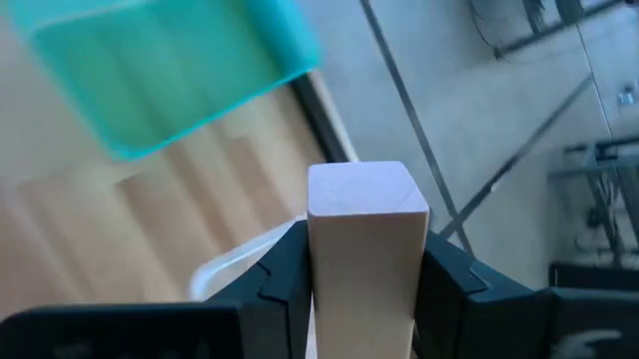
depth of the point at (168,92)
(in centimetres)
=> 27
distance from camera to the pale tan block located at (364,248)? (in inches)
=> 3
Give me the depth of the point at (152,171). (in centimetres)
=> 25
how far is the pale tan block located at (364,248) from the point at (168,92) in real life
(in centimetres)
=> 25
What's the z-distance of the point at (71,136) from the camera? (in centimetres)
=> 23
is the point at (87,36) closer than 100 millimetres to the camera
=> no
